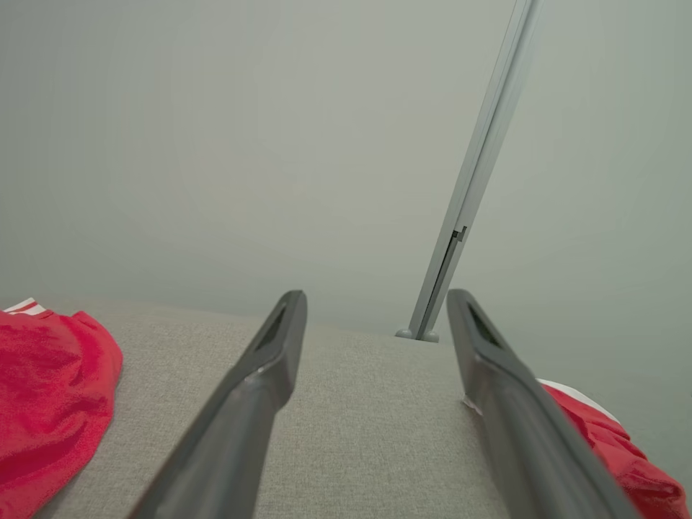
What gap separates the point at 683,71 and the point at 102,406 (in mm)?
1078

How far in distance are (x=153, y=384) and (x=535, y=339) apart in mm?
838

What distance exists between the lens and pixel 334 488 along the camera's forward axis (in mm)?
239

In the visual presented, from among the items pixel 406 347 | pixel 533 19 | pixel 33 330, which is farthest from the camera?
pixel 533 19

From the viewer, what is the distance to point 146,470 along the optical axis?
0.230 meters

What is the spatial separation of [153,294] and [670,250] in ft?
3.840

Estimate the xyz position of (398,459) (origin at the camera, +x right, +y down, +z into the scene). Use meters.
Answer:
(0.041, 0.161, 0.272)

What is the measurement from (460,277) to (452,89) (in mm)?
383

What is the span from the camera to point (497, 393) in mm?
68

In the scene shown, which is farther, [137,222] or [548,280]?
[548,280]

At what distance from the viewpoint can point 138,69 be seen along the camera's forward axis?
1.929 ft

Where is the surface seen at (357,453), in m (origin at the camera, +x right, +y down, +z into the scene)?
(0.009, 0.153, 0.270)

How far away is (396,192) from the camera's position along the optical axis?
0.690 m

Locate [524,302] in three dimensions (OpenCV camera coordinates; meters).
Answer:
(0.429, 0.103, 0.805)

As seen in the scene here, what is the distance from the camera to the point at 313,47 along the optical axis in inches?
23.65

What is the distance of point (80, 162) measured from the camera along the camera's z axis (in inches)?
24.51

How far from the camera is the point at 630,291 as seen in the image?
2.647 ft

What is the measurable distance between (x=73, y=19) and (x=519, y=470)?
770mm

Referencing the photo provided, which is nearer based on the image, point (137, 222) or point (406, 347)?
point (406, 347)

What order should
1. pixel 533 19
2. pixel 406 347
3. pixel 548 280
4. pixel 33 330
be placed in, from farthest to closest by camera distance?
pixel 548 280, pixel 533 19, pixel 406 347, pixel 33 330

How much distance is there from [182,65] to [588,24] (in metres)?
0.728

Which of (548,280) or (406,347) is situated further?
(548,280)

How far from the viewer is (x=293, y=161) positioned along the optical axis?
655mm
